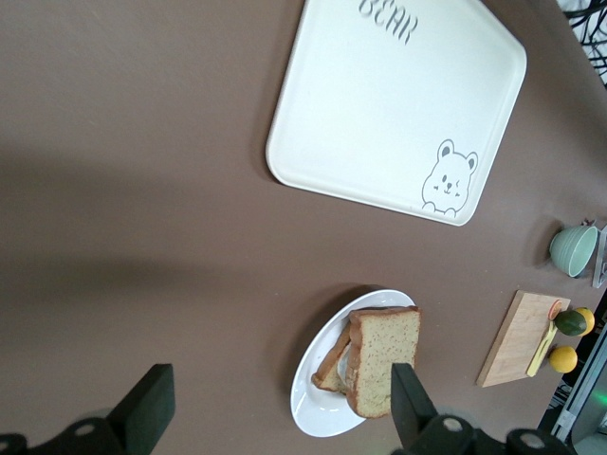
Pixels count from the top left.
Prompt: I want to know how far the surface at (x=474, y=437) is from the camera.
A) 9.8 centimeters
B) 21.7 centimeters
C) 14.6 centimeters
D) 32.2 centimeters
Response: A)

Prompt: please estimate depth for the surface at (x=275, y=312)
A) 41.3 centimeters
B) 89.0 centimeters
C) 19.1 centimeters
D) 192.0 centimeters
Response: A)

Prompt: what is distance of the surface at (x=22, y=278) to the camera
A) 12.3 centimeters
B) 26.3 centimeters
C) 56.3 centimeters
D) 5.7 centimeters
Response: B)

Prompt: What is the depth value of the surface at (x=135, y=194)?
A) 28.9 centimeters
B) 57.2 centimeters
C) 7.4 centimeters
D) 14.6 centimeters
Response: A)

